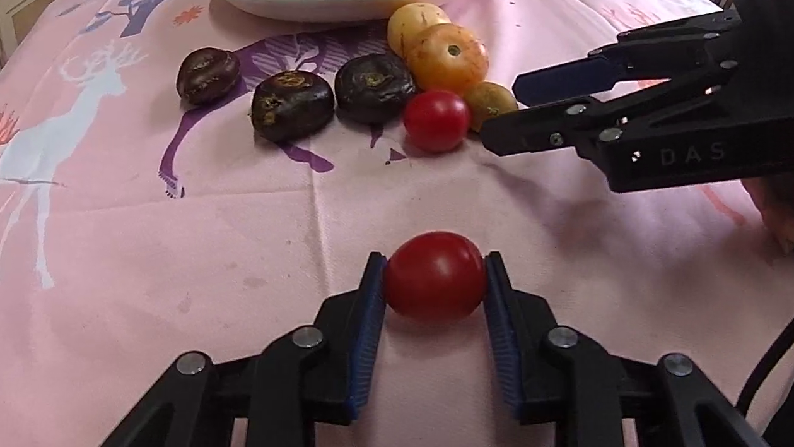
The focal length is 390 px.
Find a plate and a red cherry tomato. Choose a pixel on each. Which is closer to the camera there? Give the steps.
Plate: pixel (338, 12), depth ≈ 22.8 cm
Red cherry tomato: pixel (434, 281), depth ≈ 10.7 cm
Comparison: 10.7 < 22.8
Answer: red cherry tomato
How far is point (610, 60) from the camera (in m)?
0.170
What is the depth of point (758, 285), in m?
0.131
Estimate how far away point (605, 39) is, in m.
0.273
